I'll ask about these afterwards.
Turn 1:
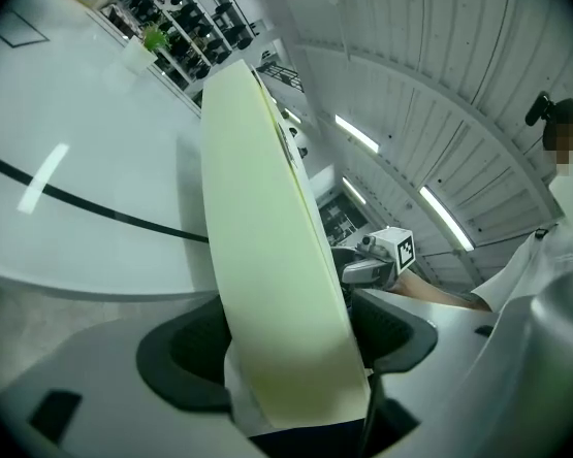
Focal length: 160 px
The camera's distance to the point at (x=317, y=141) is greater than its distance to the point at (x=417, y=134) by 9.6 feet.
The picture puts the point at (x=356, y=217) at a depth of 16.2 feet.
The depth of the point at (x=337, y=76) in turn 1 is 7.1 feet.
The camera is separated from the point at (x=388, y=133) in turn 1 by 7.2 feet.
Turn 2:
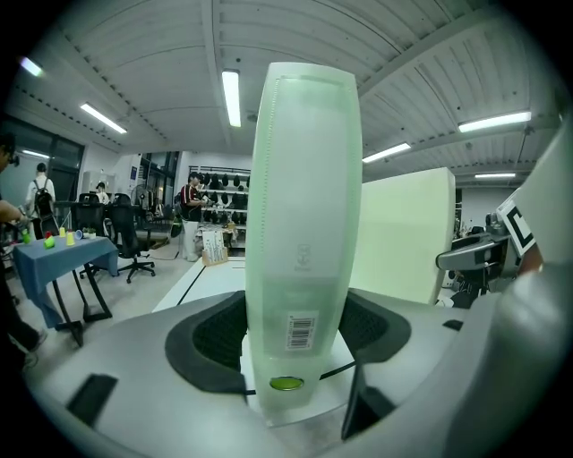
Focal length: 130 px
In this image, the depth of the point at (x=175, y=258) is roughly 7.3 feet.
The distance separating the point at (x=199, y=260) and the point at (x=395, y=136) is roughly 12.3 feet.
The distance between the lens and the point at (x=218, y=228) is 7.8 feet.
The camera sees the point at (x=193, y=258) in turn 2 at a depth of 7.4 feet.
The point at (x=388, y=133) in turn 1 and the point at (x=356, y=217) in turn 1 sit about 10.1 feet from each other.
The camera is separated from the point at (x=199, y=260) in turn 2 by 1.6 feet.
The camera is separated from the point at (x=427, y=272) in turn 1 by 12.2 feet.
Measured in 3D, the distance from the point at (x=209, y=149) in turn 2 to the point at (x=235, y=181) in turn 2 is 5.2 feet.
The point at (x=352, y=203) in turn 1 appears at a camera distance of 16.2 feet.
